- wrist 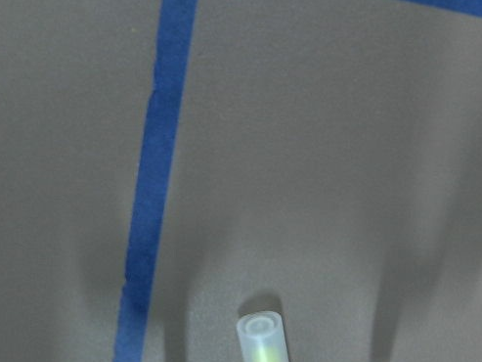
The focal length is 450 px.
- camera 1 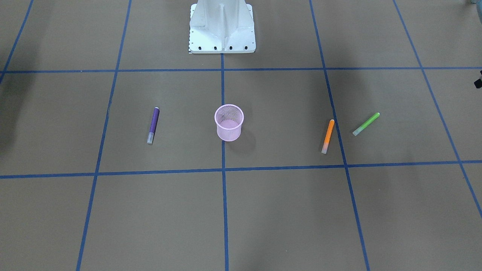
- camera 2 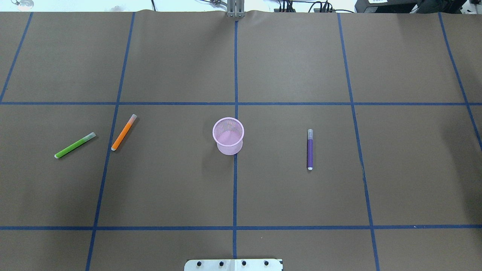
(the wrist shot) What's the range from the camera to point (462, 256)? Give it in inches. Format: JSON {"result_in": 6.3}
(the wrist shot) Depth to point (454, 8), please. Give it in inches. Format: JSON {"result_in": 5.5}
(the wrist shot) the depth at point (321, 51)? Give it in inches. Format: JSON {"result_in": 5.5}
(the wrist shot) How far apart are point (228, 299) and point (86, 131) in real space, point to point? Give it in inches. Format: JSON {"result_in": 2.9}
